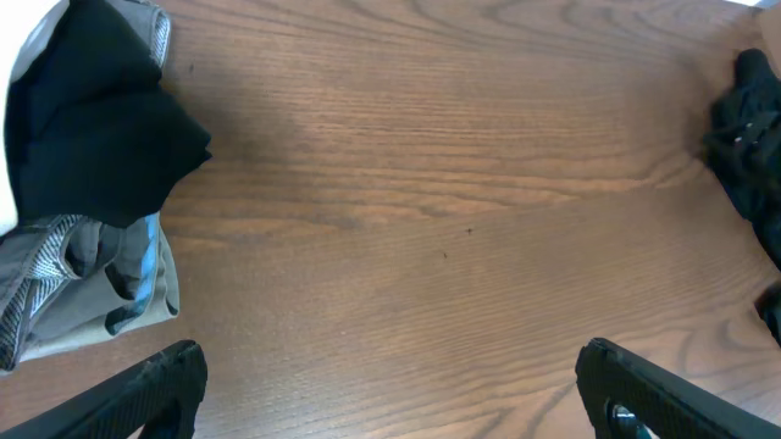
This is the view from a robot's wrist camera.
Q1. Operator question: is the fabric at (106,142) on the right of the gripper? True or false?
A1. False

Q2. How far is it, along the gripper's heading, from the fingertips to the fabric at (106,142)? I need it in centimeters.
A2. Roughly 13.4 cm ahead of the tips.

